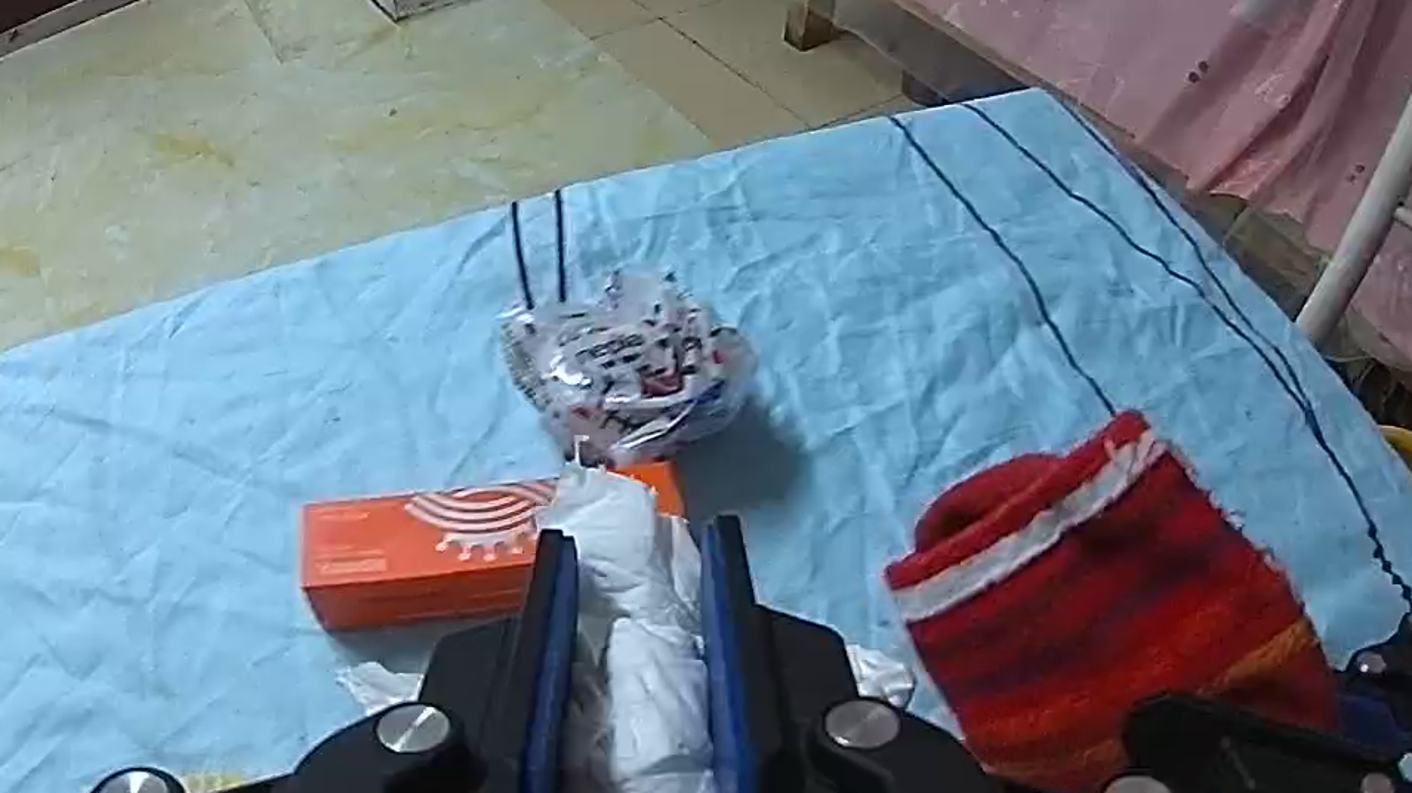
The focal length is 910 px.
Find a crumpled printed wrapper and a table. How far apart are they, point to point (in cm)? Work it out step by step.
Crumpled printed wrapper: pixel (631, 366), depth ≈ 24.0 cm
Table: pixel (85, 506), depth ≈ 22.9 cm
Gap across the image ≈ 16.6 cm
Depth gap = 24.0 − 22.9 = 1.1 cm
Total distance = √(gap across the image² + depth gap²) = √(16.6² + 1.1²) = 16.6 cm
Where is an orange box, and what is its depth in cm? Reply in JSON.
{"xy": [438, 558], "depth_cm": 20.2}
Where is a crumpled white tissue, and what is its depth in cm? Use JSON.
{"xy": [650, 743], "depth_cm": 9.5}
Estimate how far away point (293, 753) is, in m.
0.19
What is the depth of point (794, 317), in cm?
28.6
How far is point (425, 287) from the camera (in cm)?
29.0
